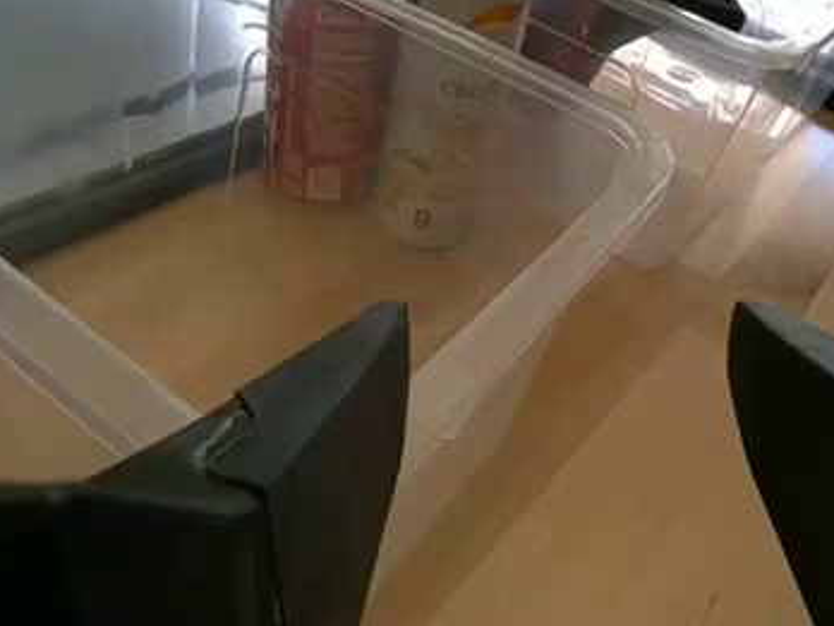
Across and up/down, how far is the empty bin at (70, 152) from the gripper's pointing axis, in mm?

left by 202 mm, down by 44 mm

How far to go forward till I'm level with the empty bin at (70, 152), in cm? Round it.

25 cm

